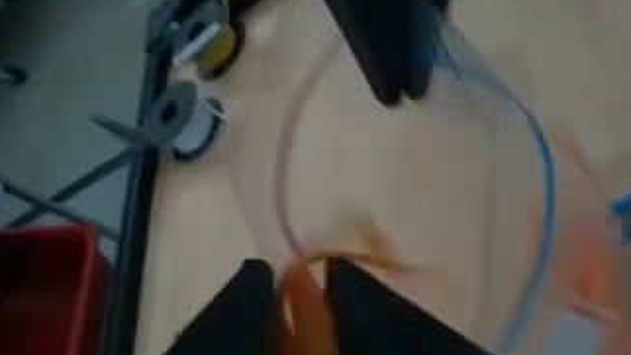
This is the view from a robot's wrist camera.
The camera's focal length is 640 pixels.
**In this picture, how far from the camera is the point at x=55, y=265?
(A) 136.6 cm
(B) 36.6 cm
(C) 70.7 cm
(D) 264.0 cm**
(A)

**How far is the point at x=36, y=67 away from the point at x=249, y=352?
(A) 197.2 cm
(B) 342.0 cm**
(B)

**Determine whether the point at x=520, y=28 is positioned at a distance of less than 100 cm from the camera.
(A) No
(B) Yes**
(B)

